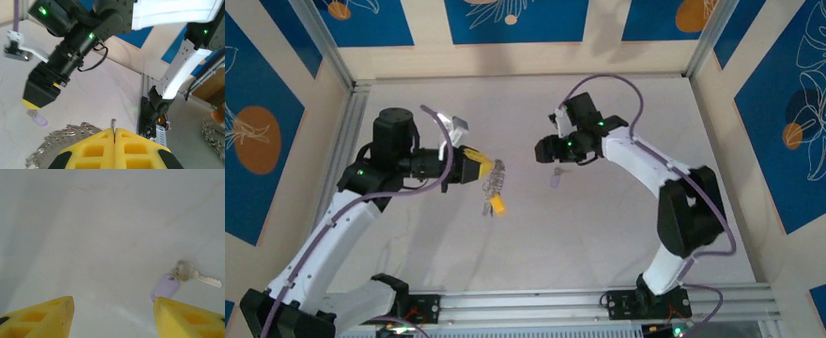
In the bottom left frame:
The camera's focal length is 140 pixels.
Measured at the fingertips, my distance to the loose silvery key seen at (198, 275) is 0.130 metres.
